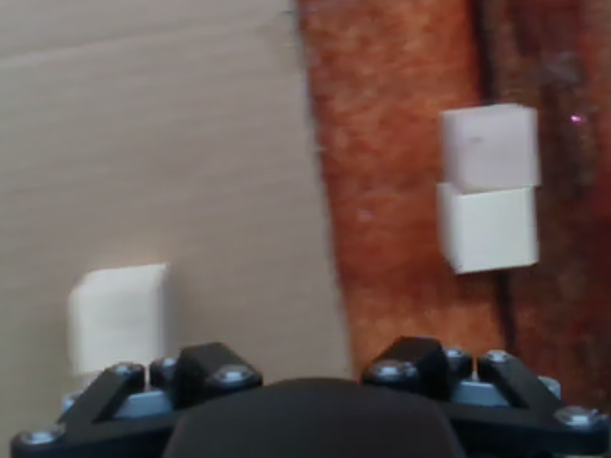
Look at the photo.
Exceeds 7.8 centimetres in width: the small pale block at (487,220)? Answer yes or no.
no
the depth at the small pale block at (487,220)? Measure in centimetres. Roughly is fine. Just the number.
31
